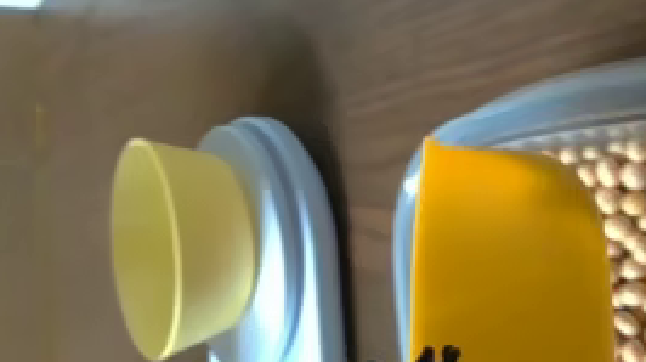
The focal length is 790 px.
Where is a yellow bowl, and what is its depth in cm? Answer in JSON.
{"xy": [183, 234], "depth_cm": 38.0}
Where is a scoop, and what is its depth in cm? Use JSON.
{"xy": [513, 283], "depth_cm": 11.6}
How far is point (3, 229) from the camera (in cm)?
109.8
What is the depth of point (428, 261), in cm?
11.4
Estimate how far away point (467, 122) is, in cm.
21.5
